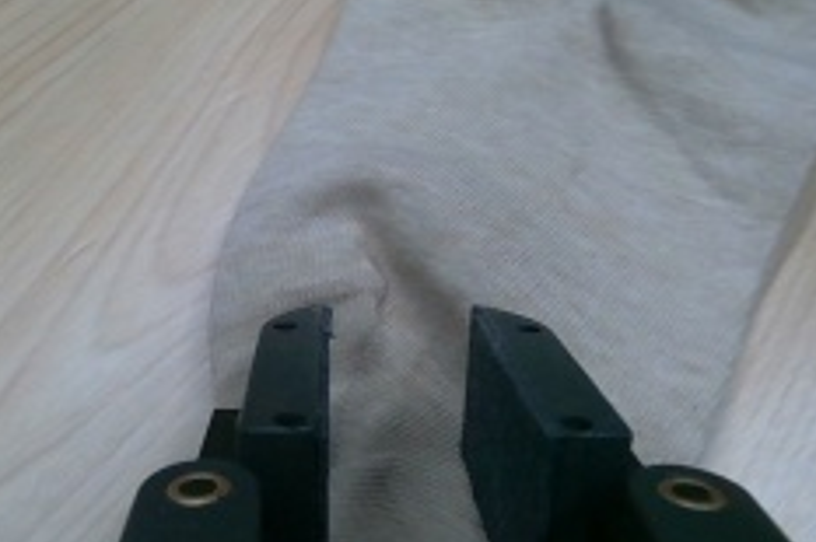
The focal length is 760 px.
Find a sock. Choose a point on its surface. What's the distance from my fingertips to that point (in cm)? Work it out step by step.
Where the fingertips would meet: pixel (390, 379), depth ≈ 11.4 cm
Sock: pixel (541, 162), depth ≈ 11.7 cm
Ahead = object depth - fingertip depth = 11.7 - 11.4 = 0.3 cm
Right of the fingertips ≈ 2.3 cm
Down from the fingertips ≈ -3.3 cm
Distance = √(ahead² + right² + down²) = √(0.3² + 2.3² + (-3.3)²) = 4.0 cm
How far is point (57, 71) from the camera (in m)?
0.145
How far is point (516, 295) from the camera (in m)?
0.103
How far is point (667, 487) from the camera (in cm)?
6.9
